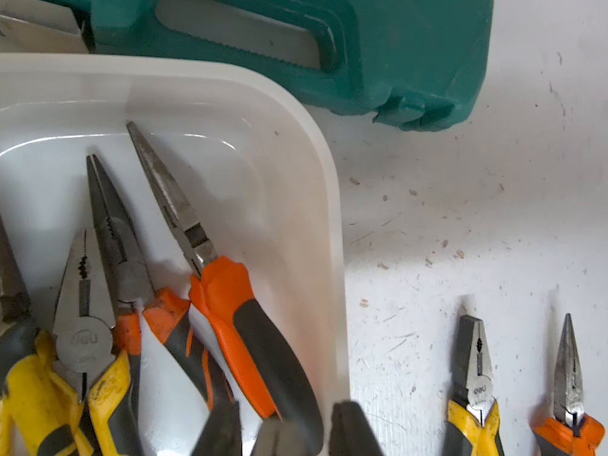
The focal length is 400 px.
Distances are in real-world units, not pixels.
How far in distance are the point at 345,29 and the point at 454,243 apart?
15.4cm

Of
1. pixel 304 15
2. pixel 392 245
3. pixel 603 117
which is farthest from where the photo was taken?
pixel 603 117

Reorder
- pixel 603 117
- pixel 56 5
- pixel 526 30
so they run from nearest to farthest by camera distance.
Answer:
pixel 56 5, pixel 526 30, pixel 603 117

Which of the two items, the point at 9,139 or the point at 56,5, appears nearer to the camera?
the point at 56,5

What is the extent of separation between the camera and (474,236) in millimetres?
279

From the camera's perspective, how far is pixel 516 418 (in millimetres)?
307

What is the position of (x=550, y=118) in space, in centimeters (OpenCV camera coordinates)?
(18.2, -7.7, 29.8)

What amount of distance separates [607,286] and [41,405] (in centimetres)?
38.7

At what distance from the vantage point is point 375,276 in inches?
9.93

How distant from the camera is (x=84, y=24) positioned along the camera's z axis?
0.143m

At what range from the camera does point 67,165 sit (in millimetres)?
182

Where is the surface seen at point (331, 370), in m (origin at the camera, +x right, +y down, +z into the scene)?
(0.011, 0.055, 0.176)

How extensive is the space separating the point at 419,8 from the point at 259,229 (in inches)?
5.17

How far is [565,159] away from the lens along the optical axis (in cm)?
30.7

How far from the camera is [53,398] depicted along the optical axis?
0.153 metres

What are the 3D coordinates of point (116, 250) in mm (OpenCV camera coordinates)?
(-87, 9, 183)

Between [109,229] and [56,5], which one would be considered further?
[109,229]

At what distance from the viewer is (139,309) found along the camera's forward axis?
0.637ft

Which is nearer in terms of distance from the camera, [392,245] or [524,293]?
[392,245]

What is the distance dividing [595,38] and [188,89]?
0.328m

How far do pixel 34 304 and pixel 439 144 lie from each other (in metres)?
0.242

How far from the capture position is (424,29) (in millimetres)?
188

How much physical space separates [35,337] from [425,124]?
0.674 ft
